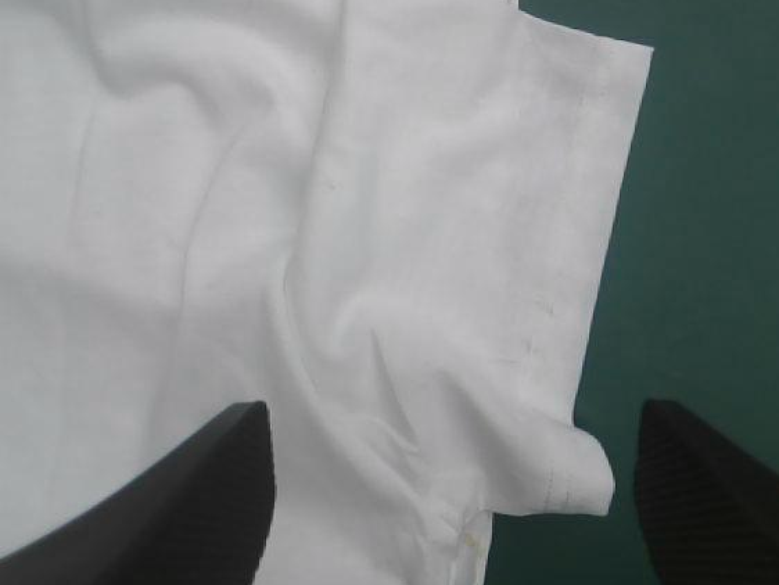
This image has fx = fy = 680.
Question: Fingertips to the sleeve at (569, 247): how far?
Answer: 14.6 cm

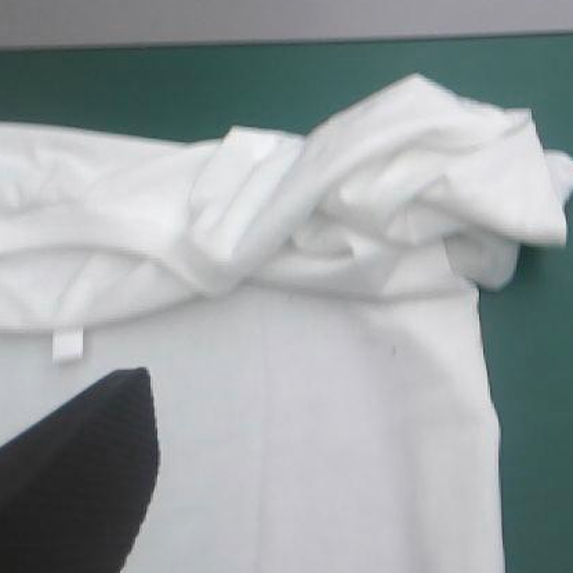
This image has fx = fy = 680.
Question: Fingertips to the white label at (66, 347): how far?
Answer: 28.9 cm

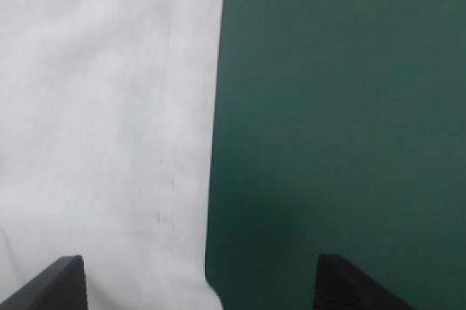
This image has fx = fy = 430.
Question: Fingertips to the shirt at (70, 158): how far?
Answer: 9.2 cm

